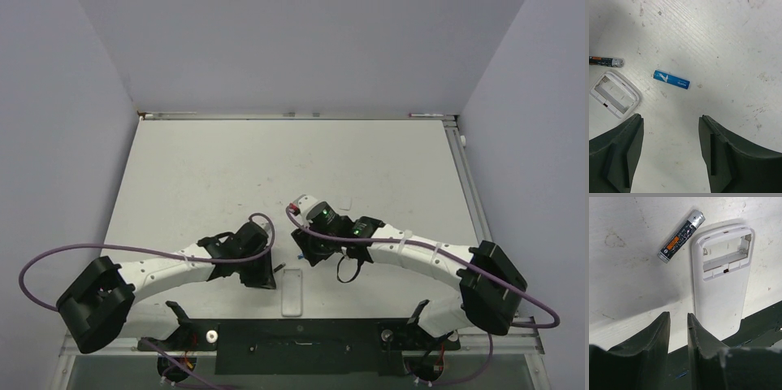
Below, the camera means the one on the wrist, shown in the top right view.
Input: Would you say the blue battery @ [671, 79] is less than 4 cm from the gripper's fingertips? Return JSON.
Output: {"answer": false}
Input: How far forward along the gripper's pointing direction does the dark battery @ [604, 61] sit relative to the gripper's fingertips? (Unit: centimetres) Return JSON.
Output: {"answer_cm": 7.7}
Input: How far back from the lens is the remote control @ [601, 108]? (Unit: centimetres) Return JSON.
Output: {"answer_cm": 20.5}
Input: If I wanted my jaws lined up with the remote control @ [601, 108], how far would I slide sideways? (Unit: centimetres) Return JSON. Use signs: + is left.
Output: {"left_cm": 8.2}
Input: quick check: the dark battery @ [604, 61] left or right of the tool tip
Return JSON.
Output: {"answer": "left"}
